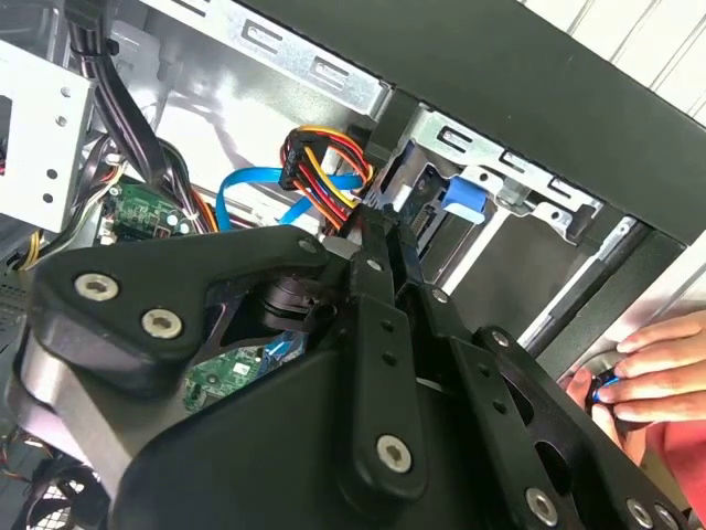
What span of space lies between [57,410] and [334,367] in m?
0.05

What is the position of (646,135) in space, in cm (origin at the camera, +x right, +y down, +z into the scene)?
(10.0, -4.3, 14.6)

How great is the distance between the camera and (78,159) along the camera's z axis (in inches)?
6.09

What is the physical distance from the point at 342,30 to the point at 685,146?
0.12 m

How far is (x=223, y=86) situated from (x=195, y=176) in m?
0.07

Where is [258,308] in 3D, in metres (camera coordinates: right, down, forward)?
(-0.023, 0.011, 0.107)

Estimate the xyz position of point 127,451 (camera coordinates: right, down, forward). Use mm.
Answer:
(-30, 26, 59)

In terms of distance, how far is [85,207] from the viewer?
1.013 feet

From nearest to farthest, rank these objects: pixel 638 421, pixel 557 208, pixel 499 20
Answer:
pixel 499 20
pixel 557 208
pixel 638 421

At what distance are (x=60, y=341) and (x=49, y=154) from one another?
0.380ft

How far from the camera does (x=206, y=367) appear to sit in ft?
1.30

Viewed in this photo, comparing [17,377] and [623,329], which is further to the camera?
[623,329]

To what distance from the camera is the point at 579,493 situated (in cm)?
8.4

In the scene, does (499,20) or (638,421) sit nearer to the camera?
(499,20)

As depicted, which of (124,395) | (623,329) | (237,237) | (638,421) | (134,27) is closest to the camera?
(124,395)

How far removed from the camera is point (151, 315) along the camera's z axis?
6.9 cm

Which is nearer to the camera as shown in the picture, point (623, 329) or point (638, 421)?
point (638, 421)

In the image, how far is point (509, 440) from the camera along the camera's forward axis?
0.247 feet

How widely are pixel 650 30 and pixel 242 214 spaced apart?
12.39 inches

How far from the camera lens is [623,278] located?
6.86 inches

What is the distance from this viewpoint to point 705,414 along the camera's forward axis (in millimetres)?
365

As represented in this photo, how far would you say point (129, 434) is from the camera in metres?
0.06

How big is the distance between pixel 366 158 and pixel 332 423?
0.10 metres
